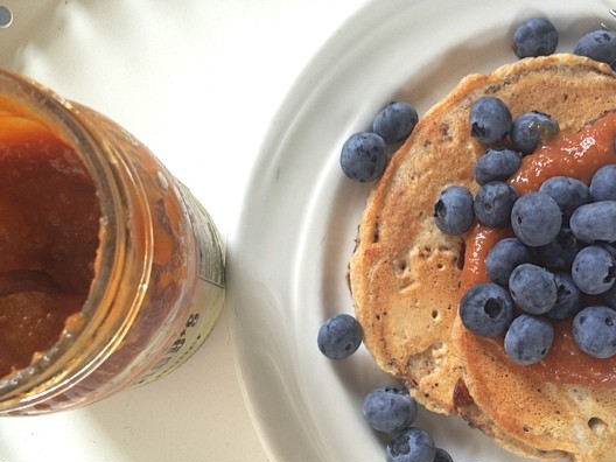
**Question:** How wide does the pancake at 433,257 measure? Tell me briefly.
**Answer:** Probably around 9.1 cm.

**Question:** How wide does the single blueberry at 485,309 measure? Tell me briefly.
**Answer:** Probably around 1.3 cm.

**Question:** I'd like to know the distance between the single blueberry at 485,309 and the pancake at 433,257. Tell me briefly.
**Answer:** About 2.8 cm apart.

